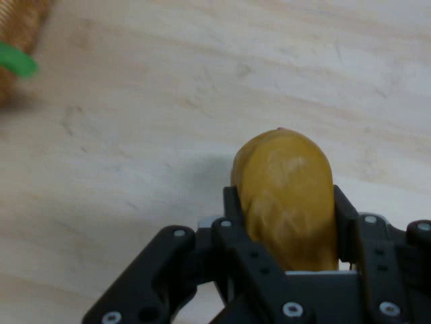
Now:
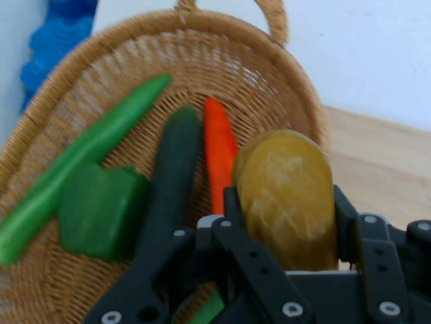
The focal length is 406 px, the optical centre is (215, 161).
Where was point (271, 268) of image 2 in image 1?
on the gripper
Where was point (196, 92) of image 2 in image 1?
out of view
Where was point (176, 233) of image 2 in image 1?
on the gripper
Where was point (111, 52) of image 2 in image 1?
out of view
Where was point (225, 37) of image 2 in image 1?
out of view
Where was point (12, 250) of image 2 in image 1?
out of view
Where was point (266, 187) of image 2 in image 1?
moved
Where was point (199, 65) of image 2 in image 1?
out of view
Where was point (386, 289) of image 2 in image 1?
on the gripper
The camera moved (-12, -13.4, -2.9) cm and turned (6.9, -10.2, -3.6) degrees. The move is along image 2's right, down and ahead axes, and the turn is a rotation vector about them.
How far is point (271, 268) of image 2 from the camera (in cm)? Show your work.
Match in image 1: it moves with the camera, so can't triangulate
Depth by eye ≈ 11.0 cm
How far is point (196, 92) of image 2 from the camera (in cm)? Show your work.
Match in image 1: out of view, so can't triangulate
Depth by eye ≈ 41.5 cm
